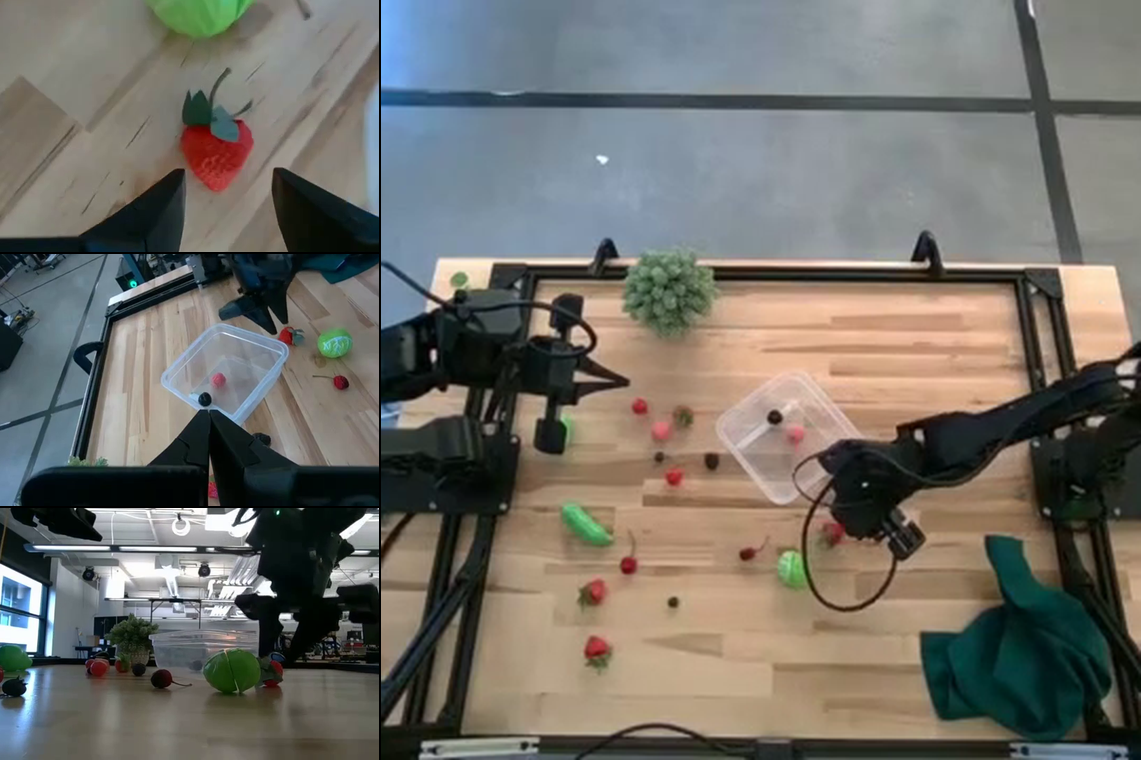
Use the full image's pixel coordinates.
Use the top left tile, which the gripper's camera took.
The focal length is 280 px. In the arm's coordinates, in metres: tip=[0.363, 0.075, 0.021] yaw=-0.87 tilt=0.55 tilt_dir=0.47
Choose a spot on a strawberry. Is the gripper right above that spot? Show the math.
Strawberry: pixel (217, 149)
Where the gripper would land: (221, 180)
Offset right in the image ≈ -0.003 m
Offset up in the image ≈ 0.013 m
Image right, in the arm's axes = (cos(yaw), sin(yaw)) = (cos(-0.87), sin(-0.87)) = (0.645, -0.764)
Image up, in the arm's axes = (-sin(yaw), cos(yaw)) = (0.764, 0.645)
Move = offset right × image right + offset up × image up = -0.003 × (0.645, -0.764) + 0.013 × (0.764, 0.645) = (0.008, 0.011) m
Target = tip + move = (0.363, 0.075) + (0.008, 0.011) = (0.371, 0.086) m
Length of the move = √(0.008² + 0.011²) = 0.014 m
Lined up (within 0.02 m)? 0.014 < 0.02, so yes
